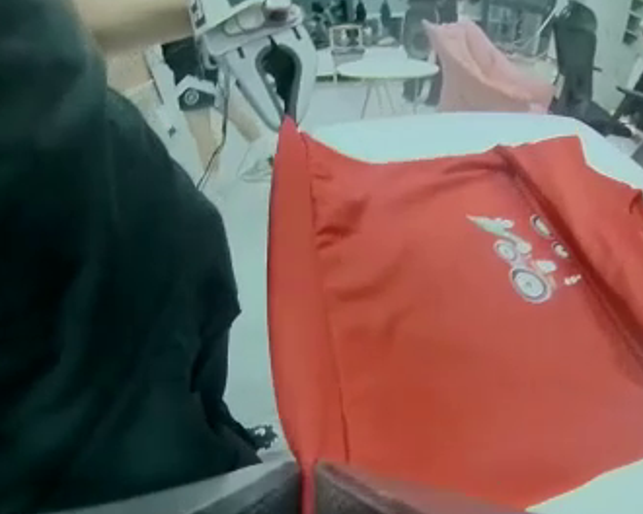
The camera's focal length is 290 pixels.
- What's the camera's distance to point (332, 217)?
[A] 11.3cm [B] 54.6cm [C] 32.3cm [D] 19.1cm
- [C]
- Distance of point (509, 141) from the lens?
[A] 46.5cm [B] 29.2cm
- [A]
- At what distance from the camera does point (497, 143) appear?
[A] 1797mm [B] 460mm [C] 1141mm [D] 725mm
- [B]
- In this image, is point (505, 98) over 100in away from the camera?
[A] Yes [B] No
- [B]
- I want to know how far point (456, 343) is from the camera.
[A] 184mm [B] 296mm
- [A]
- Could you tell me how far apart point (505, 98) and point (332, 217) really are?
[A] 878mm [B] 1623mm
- [B]
